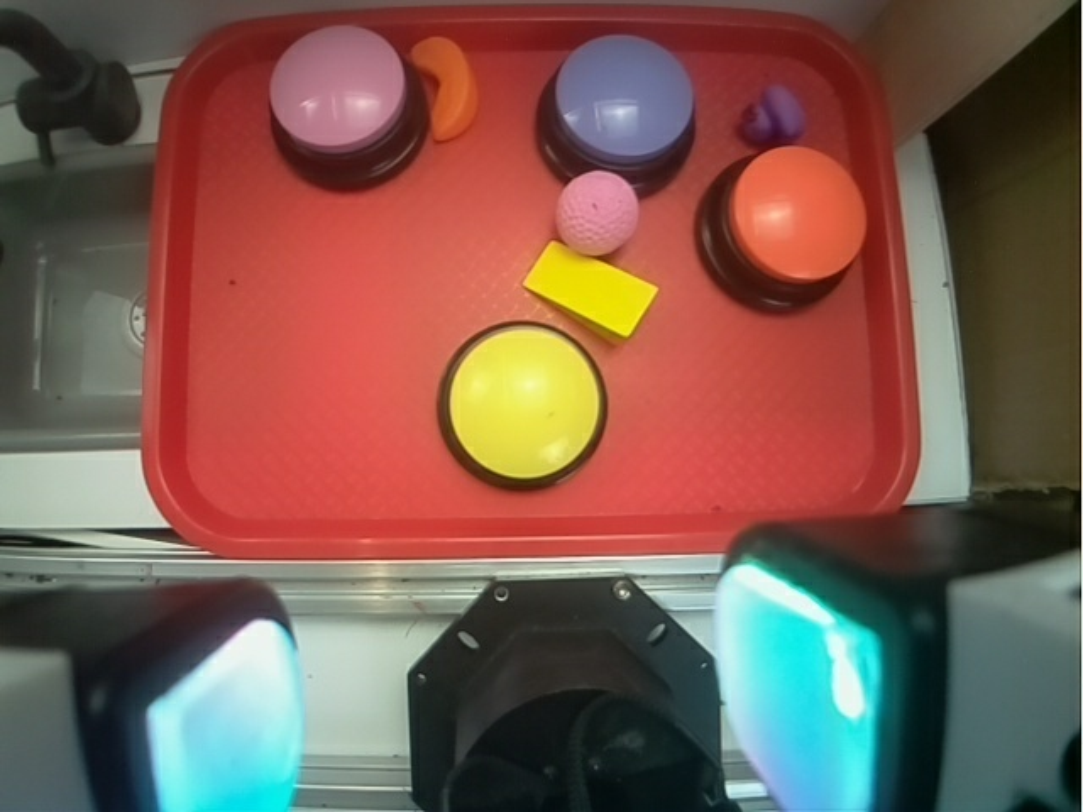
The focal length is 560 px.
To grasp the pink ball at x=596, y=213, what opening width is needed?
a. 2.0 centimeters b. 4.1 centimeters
b.
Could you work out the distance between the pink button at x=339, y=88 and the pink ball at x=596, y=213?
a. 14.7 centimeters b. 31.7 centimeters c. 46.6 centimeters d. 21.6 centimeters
a.
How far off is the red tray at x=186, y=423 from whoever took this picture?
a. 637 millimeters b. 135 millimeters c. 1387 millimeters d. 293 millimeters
d.
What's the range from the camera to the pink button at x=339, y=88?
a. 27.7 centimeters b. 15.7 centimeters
a.
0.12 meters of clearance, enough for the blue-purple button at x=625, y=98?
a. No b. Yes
b.
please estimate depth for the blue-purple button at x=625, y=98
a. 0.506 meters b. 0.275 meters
b.
